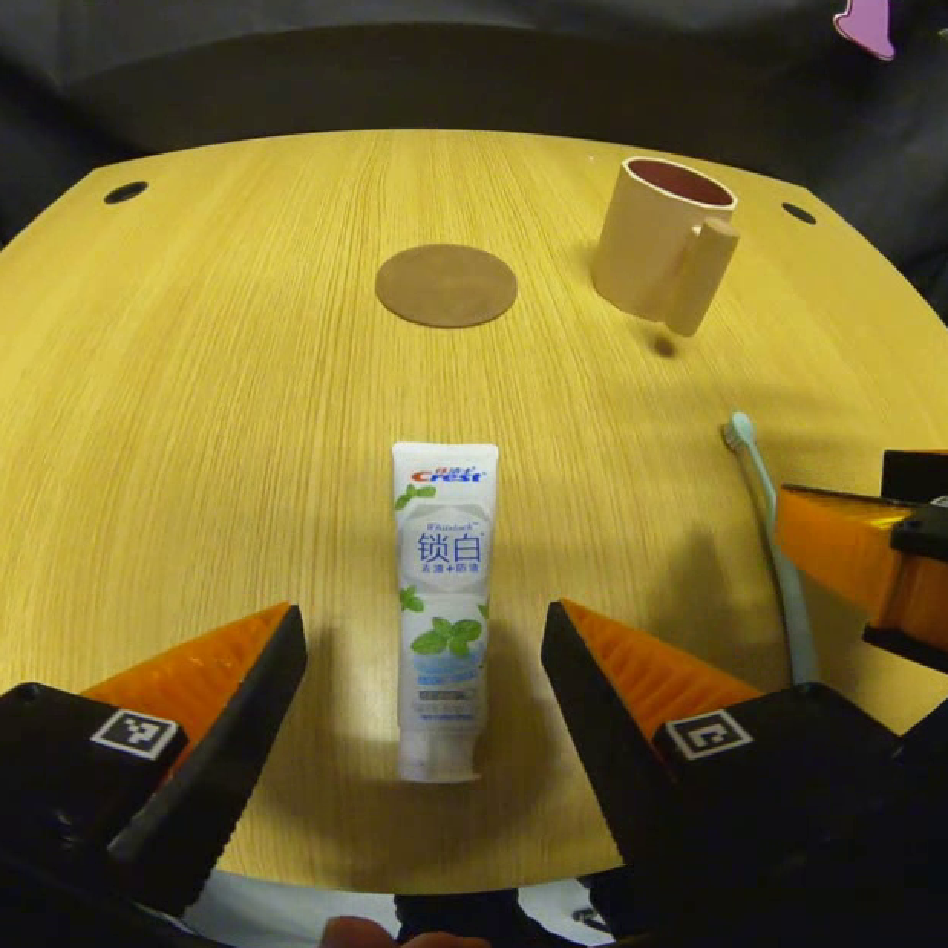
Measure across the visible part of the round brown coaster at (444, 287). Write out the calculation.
Real size ≈ 9.2 cm
Edges: (374, 286), (516, 286)
Apparent size = 516 - 374 = 142 px
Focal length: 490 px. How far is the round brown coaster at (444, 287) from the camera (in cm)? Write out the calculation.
Depth = focal length × real size / apparent size = 490 × 9.2 / 142 = 31.7 cm
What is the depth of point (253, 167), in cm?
43.1
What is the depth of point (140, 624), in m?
0.166
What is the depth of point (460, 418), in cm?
24.1
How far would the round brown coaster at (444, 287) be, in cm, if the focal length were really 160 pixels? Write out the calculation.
Depth = focal length × real size / apparent size = 160 × 9.2 / 142 = 10.4 cm
